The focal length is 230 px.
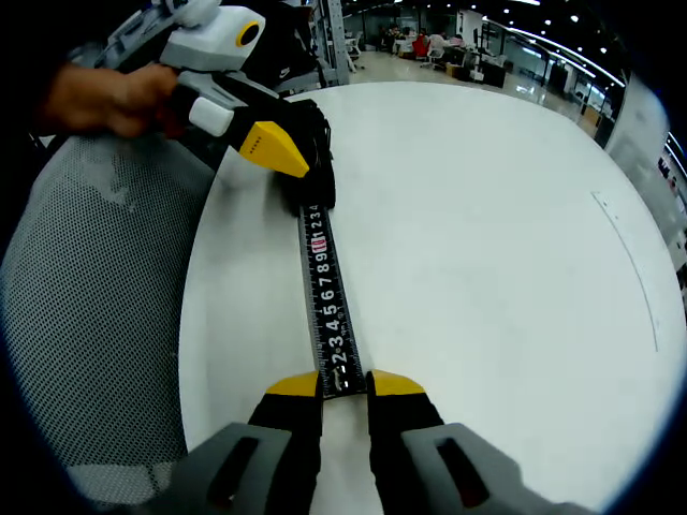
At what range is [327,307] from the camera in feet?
0.43

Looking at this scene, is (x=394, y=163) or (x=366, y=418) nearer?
(x=366, y=418)

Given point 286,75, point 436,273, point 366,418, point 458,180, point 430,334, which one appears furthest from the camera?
point 286,75

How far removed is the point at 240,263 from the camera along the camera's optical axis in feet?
0.58

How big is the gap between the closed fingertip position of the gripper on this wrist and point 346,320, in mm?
31

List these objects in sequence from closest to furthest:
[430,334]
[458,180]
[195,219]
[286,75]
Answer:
1. [430,334]
2. [458,180]
3. [195,219]
4. [286,75]

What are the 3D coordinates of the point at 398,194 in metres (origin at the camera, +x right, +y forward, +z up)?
(0.047, 0.198, 0.065)

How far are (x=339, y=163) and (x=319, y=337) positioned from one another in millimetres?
187

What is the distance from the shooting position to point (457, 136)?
0.25 metres

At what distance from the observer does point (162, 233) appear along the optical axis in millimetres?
185

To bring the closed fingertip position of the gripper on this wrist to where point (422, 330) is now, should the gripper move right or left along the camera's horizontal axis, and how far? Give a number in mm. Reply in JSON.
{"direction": "right", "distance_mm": 44}

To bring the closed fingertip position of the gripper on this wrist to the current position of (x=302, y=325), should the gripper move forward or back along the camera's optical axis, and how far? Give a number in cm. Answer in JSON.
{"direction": "forward", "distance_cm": 2.0}

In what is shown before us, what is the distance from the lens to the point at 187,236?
217 millimetres

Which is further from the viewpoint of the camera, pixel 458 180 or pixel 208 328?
pixel 458 180

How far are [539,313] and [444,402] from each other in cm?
10.3

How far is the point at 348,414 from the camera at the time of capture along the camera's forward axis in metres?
0.11

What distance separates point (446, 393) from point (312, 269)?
11.6 centimetres

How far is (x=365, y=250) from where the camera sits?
170 millimetres

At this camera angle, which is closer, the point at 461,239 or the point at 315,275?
the point at 315,275

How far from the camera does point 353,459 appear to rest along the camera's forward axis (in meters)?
0.10

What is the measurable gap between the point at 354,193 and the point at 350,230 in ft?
0.14

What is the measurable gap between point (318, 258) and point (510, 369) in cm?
15.4

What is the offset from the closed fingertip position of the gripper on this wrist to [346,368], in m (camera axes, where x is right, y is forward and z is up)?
(-0.005, -0.011, 0.006)

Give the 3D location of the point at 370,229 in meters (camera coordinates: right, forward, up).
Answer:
(0.019, 0.180, 0.029)

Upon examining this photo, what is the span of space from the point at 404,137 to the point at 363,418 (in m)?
0.30

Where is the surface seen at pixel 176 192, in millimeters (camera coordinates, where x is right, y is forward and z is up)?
(-209, 210, 90)

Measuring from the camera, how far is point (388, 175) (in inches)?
8.40
